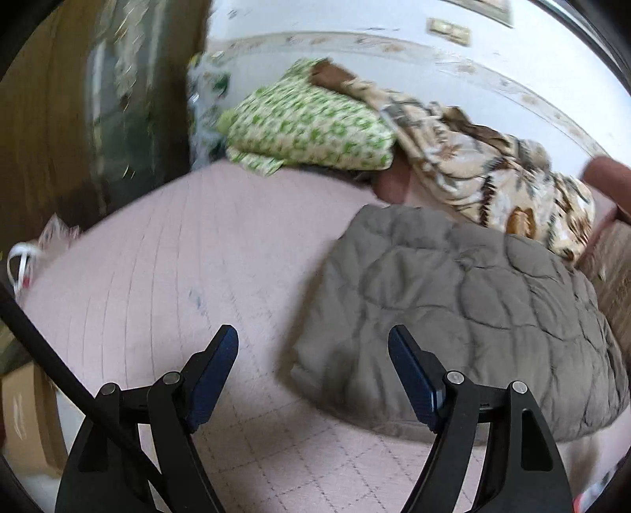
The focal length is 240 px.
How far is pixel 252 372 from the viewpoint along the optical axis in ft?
0.66

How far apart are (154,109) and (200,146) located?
0.907 feet

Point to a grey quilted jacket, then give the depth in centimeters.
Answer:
[454, 316], 18.2 centimeters

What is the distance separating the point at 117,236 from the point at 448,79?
1.12 m

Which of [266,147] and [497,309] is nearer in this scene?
[497,309]

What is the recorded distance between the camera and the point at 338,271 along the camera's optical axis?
0.24 meters

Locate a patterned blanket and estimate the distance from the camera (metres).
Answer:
[473, 170], 0.541 metres

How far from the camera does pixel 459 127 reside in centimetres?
60.7

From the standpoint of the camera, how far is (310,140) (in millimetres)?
574

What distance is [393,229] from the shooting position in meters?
0.28

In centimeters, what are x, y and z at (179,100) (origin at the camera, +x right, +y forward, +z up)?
(-57.5, 74.5, 69.6)

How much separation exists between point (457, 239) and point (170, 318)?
35.1cm

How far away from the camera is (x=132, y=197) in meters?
0.74

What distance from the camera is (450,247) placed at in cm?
25.5

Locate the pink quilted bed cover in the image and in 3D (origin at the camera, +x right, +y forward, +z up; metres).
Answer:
(166,276), at (-0.199, 0.283, -0.018)

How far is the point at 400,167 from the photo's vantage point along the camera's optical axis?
0.62 m

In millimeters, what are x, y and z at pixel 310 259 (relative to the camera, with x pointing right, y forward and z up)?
(-6, 359, 6)

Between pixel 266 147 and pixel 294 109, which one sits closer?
pixel 294 109

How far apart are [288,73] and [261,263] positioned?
811mm

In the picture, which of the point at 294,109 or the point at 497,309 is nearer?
the point at 497,309
